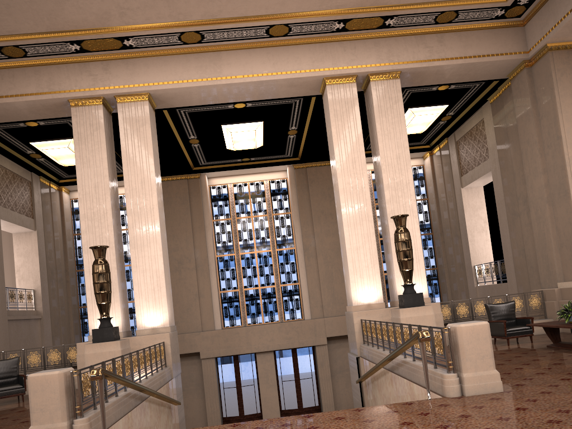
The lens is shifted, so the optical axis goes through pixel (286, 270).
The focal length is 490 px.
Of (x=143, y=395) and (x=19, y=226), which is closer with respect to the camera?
(x=143, y=395)

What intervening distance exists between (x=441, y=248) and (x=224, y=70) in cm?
1061

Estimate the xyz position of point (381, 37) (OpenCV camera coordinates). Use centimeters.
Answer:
(220, -535, 1129)

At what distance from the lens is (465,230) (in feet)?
53.2

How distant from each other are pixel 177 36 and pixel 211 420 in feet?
39.3

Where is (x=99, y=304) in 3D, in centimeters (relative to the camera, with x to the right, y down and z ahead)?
(-355, 64, 935)

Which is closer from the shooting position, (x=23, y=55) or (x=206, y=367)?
(x=23, y=55)

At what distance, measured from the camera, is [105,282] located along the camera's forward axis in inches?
369

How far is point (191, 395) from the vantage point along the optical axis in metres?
17.5

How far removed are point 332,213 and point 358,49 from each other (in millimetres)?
7299

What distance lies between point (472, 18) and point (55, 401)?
11.4 metres

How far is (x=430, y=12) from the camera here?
10.7 metres

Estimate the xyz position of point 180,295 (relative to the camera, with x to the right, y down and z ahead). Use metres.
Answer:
(-3.75, 0.86, 17.42)

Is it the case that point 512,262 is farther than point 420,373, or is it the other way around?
point 512,262

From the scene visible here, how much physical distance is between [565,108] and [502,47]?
205 cm

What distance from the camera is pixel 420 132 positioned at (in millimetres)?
15824

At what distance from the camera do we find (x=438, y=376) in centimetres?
588

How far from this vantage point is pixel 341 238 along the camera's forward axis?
1147 cm

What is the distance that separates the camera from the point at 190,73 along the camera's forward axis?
11.0m

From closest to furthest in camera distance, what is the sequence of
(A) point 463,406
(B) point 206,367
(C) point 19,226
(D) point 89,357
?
(A) point 463,406 < (D) point 89,357 < (C) point 19,226 < (B) point 206,367

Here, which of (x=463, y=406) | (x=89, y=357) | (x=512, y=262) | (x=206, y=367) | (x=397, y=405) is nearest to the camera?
(x=463, y=406)

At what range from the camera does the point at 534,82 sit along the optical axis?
11546mm

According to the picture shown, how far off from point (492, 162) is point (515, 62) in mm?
2988
